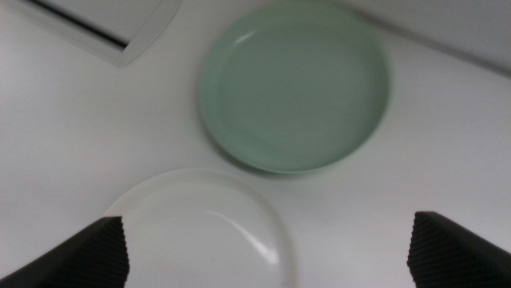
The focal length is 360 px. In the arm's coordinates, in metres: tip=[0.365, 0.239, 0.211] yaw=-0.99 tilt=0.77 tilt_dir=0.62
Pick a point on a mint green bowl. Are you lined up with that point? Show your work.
Mint green bowl: pixel (293, 87)
Spot straight below the gripper: (271, 283)
Offset right in the image ≈ 0.027 m
Offset up in the image ≈ 0.198 m
Image right, in the arm's axes = (cos(yaw), sin(yaw)) = (cos(-0.99), sin(-0.99)) = (0.549, -0.836)
Image up, in the arm's axes = (-sin(yaw), cos(yaw)) = (0.836, 0.549)
Move = offset right × image right + offset up × image up = 0.027 × (0.549, -0.836) + 0.198 × (0.836, 0.549) = (0.180, 0.086) m
New position = tip + move = (0.365, 0.239) + (0.180, 0.086) = (0.545, 0.325) m
Length of the move = √(0.180² + 0.086²) = 0.199 m
Lined up (within 0.02 m)? 0.199 ≥ 0.02, so no
